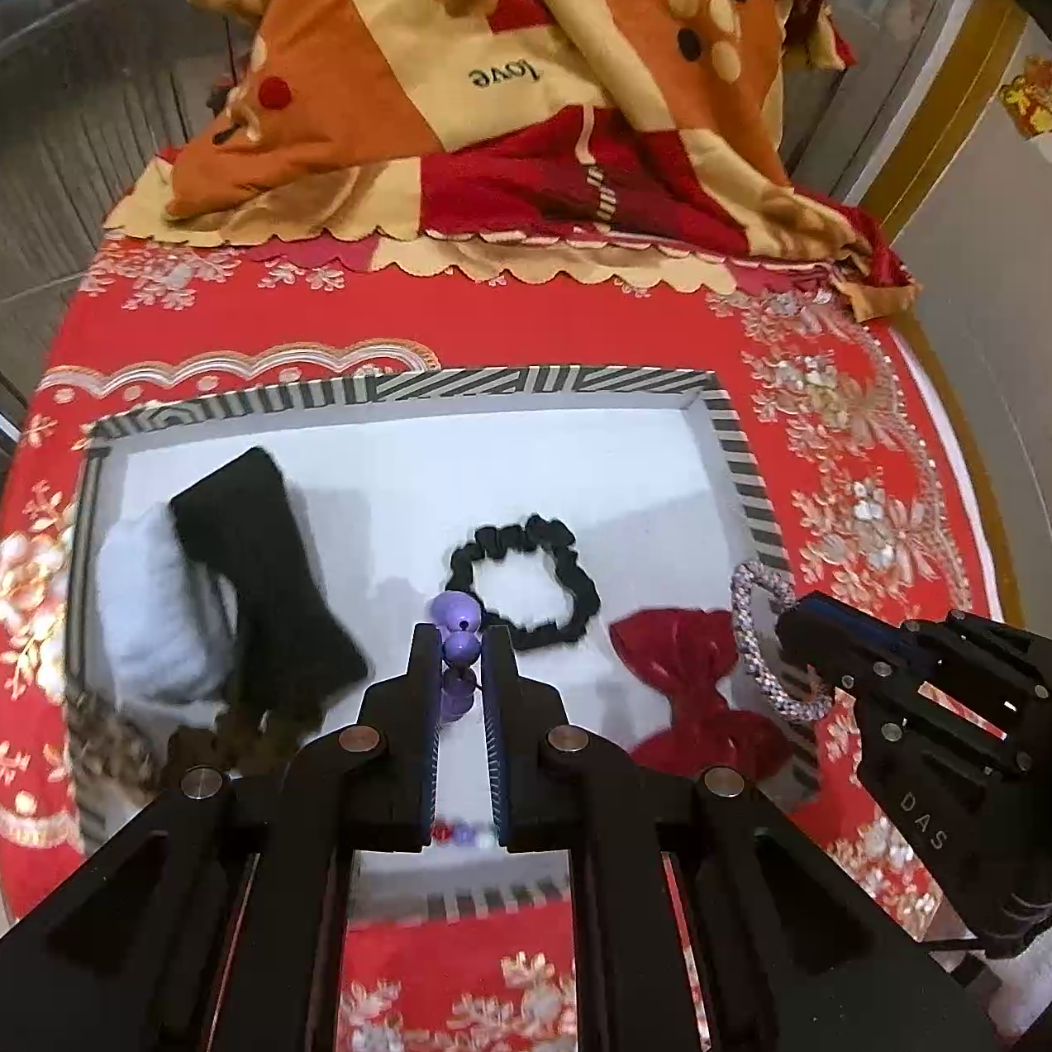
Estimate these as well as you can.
### I need the actual distance from the black scrunchie located at (544, 535) to the cloth located at (167, 639), not the on-screen one. Round it.
about 0.17 m

### Checking: how far is the cloth located at (167, 639) from my camera right now? Round it.
about 0.17 m

### Depth estimate for the red bow located at (677, 650), please. Round it.
about 0.21 m

### I'd like the distance from the camera to the black scrunchie located at (544, 535). Round it.
about 0.23 m

### Across, is the black scrunchie located at (544, 535) bigger than 0.04 m?
yes

